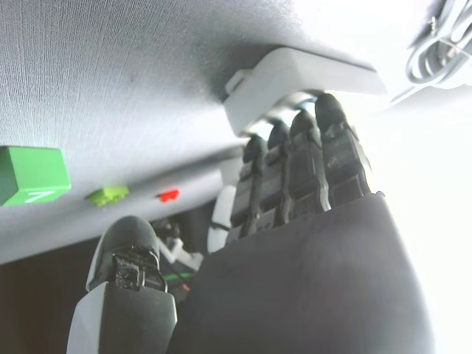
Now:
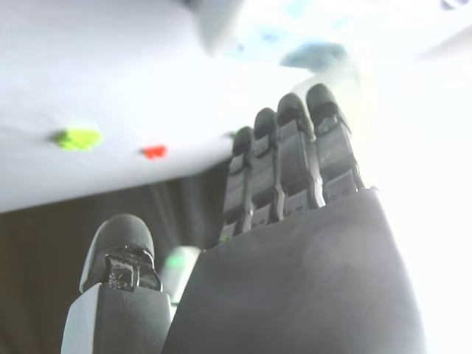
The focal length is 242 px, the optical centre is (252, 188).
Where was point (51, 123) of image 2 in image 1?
[89, 186]
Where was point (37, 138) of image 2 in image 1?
[73, 198]
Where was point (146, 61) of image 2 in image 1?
[178, 135]
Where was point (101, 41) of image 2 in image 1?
[148, 128]
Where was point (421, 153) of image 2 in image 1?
[411, 181]
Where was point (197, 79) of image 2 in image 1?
[215, 140]
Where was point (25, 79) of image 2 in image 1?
[82, 159]
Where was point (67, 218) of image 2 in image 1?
[77, 262]
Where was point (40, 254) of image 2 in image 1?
[51, 300]
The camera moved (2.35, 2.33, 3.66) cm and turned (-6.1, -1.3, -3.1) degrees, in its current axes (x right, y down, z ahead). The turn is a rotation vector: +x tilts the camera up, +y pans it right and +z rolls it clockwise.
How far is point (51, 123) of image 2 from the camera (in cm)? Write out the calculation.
Same point in image 1: (89, 186)
Lens distortion: small
Corrected for the turn = (89, 186) rotated by (6.1, 1.3, 3.1) degrees = (97, 152)
Shift in x = 97 − 51 = 46 px
Pixels from centre = 97 − 252 = -155 px
Depth = (focal length × move right − pixels from centre × move ahead) ÷ shift = (242 × 2.35 − (-155) × 3.66) ÷ 46 = (568.7 − (-567.3)) ÷ 46 = 1136 ÷ 46 = 24.7 cm
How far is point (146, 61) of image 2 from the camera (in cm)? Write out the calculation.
Same point in image 1: (178, 135)
Lens distortion: small
Corrected for the turn = (178, 135) rotated by (6.1, 1.3, 3.1) degrees = (186, 104)
Shift in y = 104 − 61 = 43 px
Pixels from centre = 104 − 188 = -84 px
Depth = (focal length × move down − pixels from centre × move ahead) ÷ shift = (242 × 2.33 − (-84) × 3.66) ÷ 43 = (563.86 − (-307.44)) ÷ 43 = 871.3 ÷ 43 = 20.3 cm
